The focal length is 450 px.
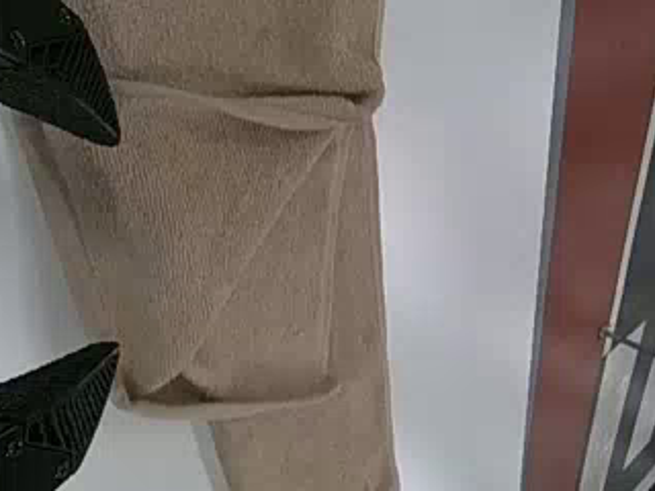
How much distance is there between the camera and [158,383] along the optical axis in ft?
0.816

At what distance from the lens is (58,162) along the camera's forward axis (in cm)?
19.3

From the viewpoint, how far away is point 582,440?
3.631 meters

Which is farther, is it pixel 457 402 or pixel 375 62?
pixel 457 402

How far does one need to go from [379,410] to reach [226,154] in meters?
0.282

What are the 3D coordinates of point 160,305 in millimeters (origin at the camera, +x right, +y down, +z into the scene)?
(-91, 33, 234)

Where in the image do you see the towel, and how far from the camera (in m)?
(234, 236), 0.244 m

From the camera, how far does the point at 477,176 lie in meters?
0.399

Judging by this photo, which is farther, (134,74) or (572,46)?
(572,46)

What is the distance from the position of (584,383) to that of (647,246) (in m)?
1.019

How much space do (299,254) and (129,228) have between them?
11.5cm

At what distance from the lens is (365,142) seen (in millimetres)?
294

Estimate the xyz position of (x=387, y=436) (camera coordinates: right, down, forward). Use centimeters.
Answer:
(5.7, 18.3, 42.9)

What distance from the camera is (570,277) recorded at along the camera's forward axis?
2535 millimetres

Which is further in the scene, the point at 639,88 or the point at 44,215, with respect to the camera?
the point at 639,88

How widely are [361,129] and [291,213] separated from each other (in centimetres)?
7.1

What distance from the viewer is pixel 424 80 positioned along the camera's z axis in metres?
0.325

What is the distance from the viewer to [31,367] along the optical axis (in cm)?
22.2
